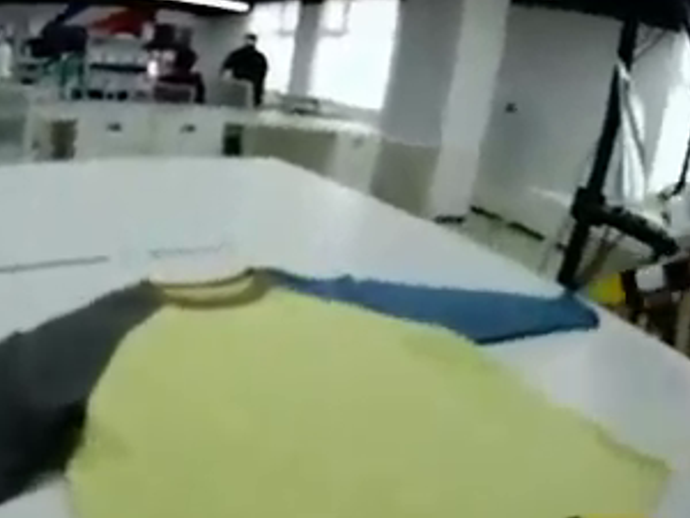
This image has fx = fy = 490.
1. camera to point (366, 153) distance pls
334.3 centimeters.
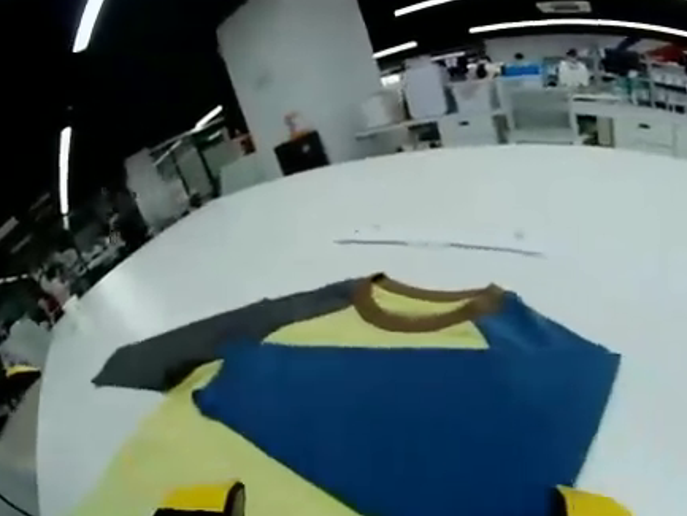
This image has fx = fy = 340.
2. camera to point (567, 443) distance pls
12.1 centimeters.
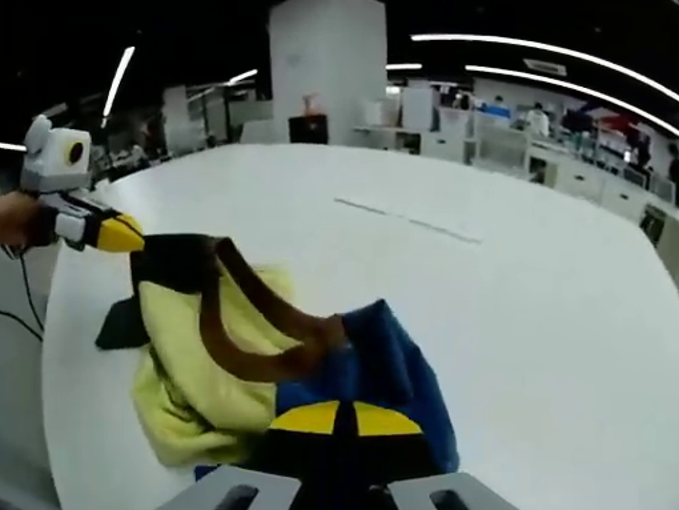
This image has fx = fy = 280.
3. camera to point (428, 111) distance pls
216.4 centimeters.
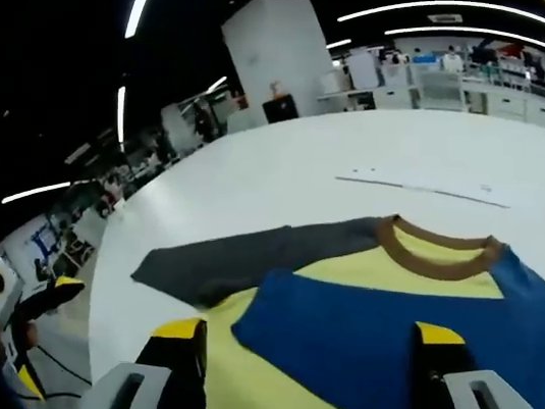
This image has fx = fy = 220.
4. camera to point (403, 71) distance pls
155.2 centimeters.
